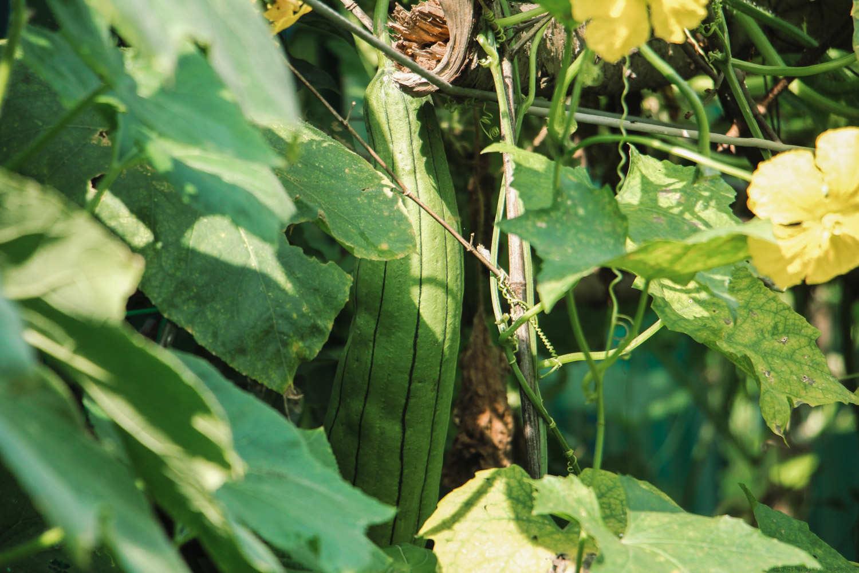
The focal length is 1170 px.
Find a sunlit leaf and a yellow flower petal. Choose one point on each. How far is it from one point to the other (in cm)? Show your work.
Sunlit leaf: pixel (342, 194), depth ~ 88.6 cm
Yellow flower petal: pixel (787, 188), depth ~ 67.2 cm
Difference across the image ~ 27.2 cm
Depth difference = 88.6 - 67.2 = 21.4 cm
Total distance = sqrt(difference across the image**2 + depth difference**2) = sqrt(27.2**2 + 21.4**2) = 34.6 cm
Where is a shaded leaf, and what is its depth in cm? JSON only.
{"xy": [605, 224], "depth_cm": 68.9}
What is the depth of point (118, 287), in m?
0.54
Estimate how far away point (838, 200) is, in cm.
67.7
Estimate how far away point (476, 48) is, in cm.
92.9
